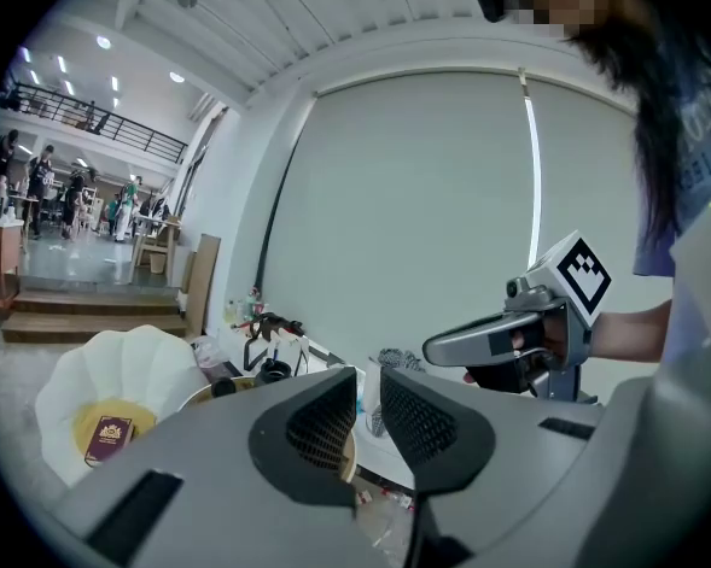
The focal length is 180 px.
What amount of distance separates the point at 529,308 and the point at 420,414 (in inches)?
6.05

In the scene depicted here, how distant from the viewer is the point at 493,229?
63.7cm

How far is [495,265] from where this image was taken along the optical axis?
0.634 meters

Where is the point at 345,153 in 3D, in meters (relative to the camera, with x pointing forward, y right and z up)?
(1.047, -0.075, 0.863)

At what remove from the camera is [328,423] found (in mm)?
82

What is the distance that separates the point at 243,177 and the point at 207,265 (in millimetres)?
862

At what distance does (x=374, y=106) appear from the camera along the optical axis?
3.108 ft

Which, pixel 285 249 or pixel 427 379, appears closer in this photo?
pixel 427 379

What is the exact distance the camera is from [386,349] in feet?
2.740

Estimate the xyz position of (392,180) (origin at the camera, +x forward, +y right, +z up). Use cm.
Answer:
(87.7, 19.5, 55.7)

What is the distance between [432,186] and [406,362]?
816 mm

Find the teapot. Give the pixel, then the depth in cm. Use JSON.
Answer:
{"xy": [274, 372], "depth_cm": 54.4}

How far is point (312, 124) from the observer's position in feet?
4.101

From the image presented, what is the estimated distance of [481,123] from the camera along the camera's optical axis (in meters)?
0.625

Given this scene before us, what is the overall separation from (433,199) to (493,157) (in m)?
0.373

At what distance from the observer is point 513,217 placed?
58.8cm

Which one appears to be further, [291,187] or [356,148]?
[291,187]

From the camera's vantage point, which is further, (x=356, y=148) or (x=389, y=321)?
(x=356, y=148)
